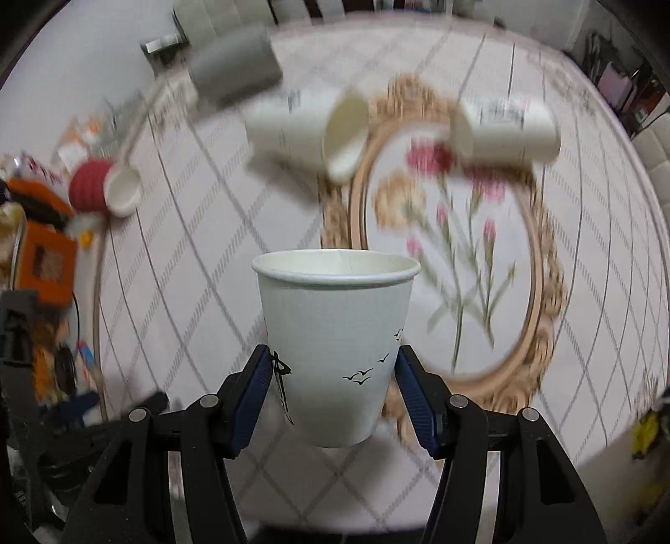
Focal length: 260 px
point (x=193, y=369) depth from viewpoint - 20 cm.
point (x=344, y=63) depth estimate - 24 cm.
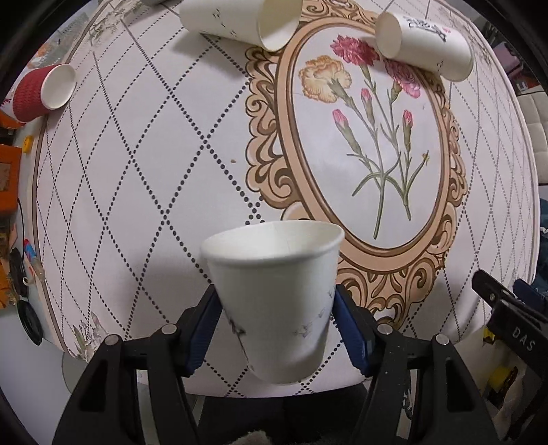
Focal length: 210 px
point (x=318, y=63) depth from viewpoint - 13 cm.
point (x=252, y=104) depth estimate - 14 cm.
